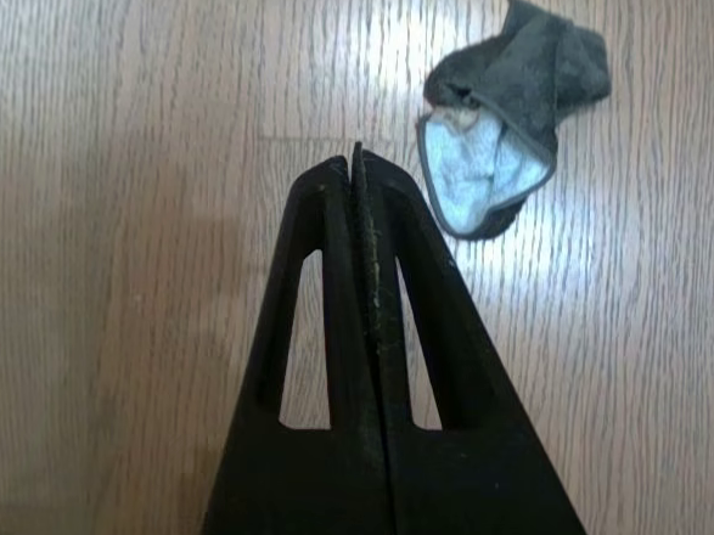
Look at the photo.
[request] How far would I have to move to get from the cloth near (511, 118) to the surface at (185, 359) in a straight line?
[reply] roughly 30.3 centimeters
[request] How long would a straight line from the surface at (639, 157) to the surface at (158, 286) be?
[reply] About 38.0 centimeters apart.
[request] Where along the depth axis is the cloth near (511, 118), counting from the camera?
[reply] I'd say 55.0 centimeters.
